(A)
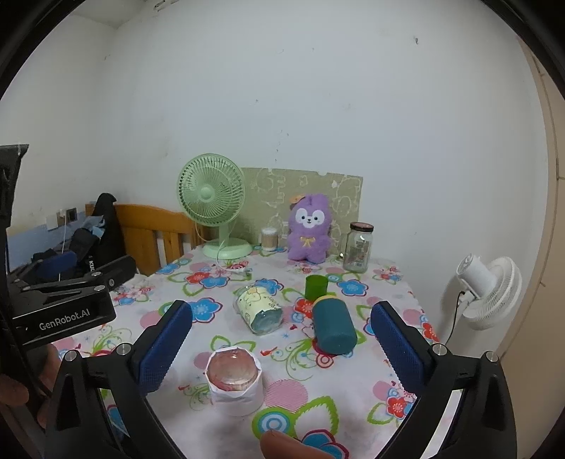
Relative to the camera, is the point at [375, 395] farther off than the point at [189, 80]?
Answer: no
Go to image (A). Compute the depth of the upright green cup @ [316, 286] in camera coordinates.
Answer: 18.2 in
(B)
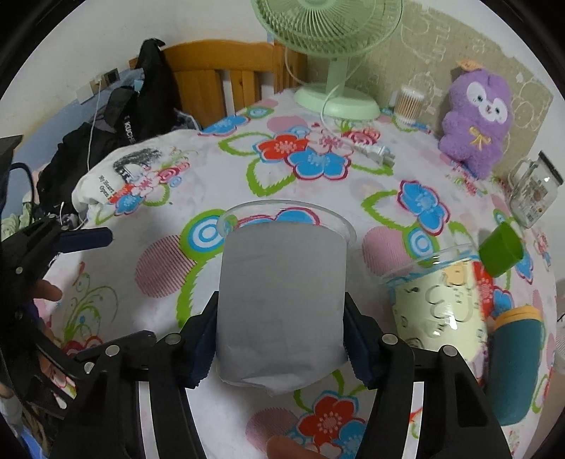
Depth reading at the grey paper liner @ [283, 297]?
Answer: 3.2 in
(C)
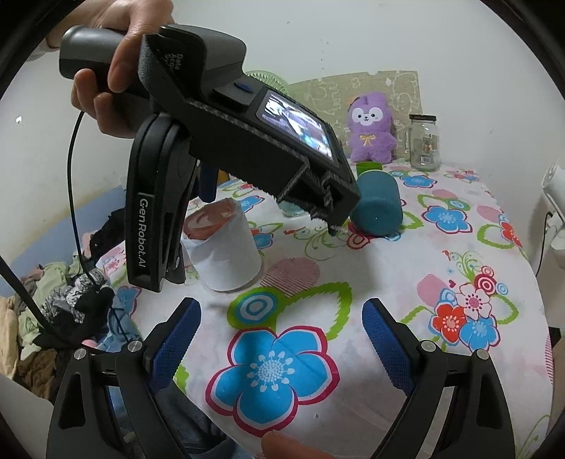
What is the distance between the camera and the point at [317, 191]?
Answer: 3.6 in
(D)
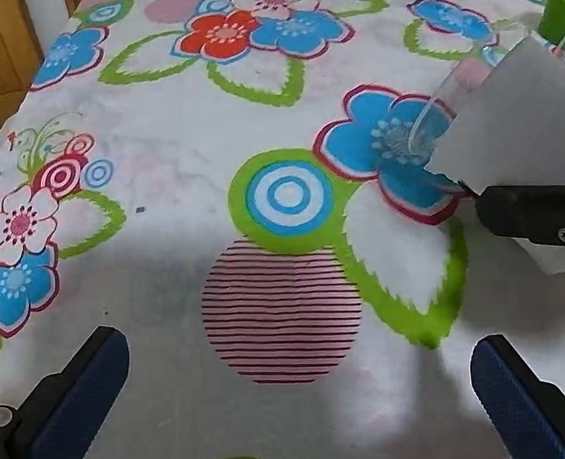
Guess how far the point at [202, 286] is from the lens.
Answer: 5.9 in
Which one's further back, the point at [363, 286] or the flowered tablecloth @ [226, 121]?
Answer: the flowered tablecloth @ [226, 121]
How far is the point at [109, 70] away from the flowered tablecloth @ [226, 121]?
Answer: 4.0 in
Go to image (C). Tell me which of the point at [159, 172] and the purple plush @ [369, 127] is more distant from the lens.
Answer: the purple plush @ [369, 127]
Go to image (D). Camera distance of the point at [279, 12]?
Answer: 11.0 in
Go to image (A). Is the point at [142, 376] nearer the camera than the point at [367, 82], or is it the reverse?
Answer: the point at [142, 376]
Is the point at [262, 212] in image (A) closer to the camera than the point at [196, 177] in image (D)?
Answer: no
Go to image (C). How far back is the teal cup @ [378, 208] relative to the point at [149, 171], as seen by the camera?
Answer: 6.0 in
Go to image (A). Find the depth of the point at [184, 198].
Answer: 23.6 in
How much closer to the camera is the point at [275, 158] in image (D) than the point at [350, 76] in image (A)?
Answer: 15.2 in
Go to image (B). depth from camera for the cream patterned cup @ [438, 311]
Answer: 3.6 in
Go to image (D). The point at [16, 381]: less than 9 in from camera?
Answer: yes
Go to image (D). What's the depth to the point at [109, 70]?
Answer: 9.3 in
